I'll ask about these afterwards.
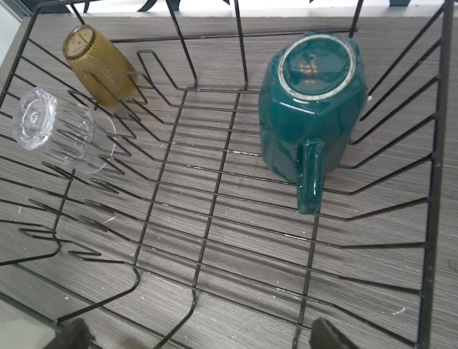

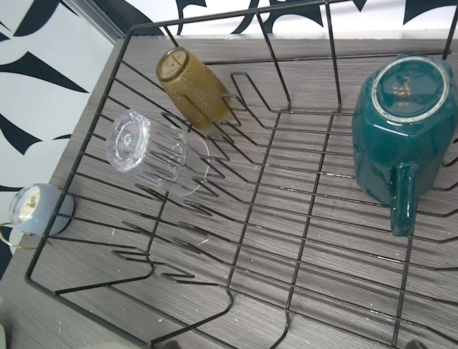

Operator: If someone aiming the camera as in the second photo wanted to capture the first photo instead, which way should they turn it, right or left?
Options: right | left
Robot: right
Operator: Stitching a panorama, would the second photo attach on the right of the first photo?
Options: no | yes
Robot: no
